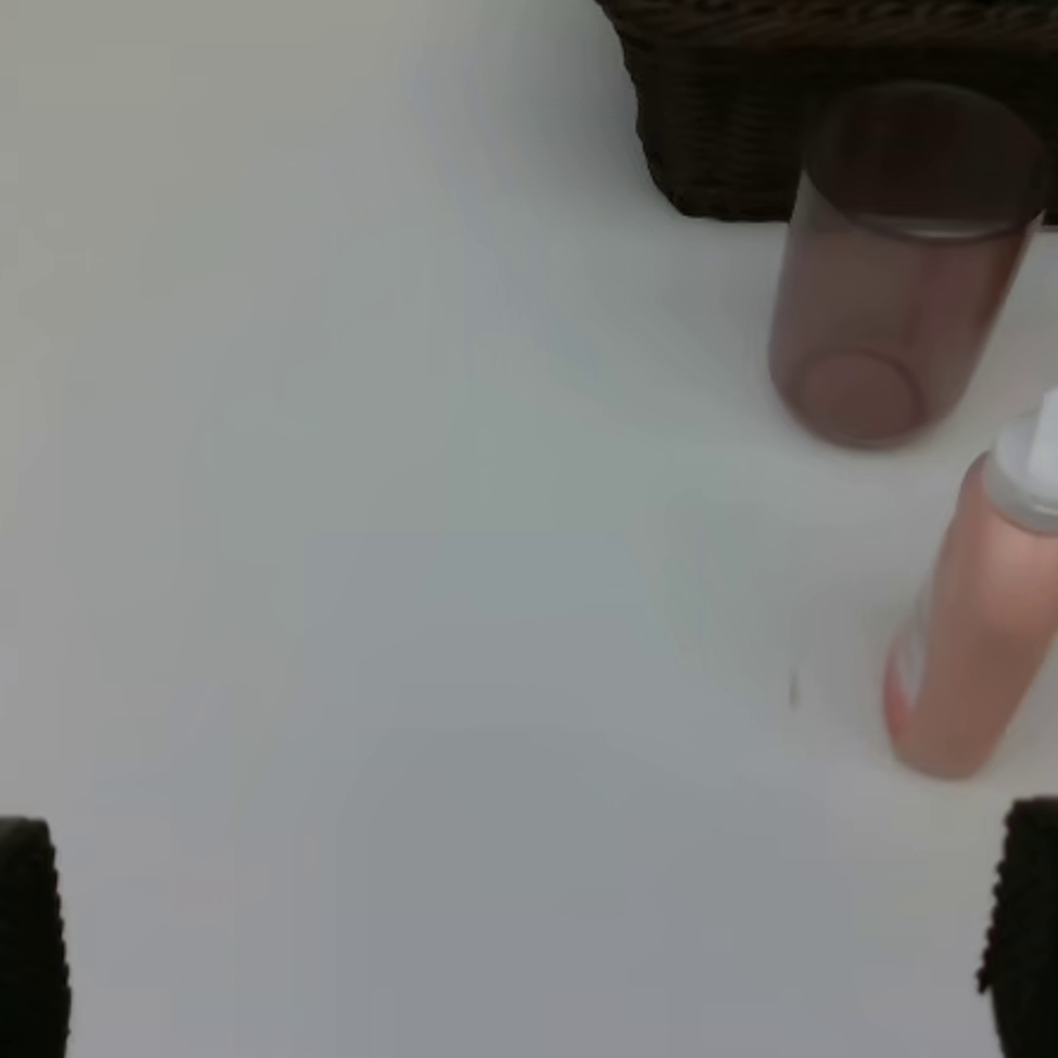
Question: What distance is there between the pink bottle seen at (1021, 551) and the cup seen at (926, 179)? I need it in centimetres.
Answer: 12.2 cm

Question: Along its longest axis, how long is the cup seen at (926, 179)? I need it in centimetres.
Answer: 11.1 cm

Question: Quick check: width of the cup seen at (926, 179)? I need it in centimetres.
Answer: 6.2 cm

